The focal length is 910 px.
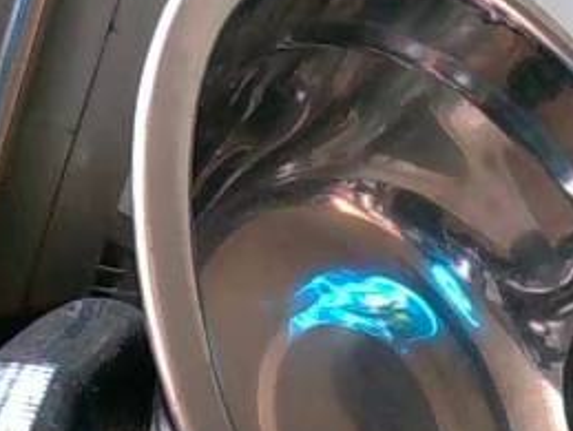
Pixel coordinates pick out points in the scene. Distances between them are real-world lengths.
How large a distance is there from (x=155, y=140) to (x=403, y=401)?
0.088 m

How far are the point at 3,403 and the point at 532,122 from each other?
0.460ft

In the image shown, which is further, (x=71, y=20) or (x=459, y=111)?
(x=71, y=20)

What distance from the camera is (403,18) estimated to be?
16.5cm

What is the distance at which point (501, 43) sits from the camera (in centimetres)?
17.6

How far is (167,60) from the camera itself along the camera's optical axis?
10.3 cm

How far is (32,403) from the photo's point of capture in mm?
70

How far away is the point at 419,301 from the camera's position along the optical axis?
176 millimetres

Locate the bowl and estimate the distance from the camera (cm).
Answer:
(363,416), 15.8 cm

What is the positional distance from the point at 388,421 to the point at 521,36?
79 millimetres

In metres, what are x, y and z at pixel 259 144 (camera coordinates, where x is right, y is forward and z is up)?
(-0.005, 0.154, 0.012)

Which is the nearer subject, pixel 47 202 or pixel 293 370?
pixel 293 370

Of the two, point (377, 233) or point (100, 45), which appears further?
point (100, 45)

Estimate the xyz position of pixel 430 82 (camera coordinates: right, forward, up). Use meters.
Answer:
(0.028, 0.176, 0.026)

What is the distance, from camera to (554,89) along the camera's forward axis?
0.597 feet

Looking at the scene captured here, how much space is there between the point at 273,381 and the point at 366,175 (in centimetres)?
4.8

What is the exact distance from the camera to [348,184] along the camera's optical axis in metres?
0.173

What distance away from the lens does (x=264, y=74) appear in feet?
0.483
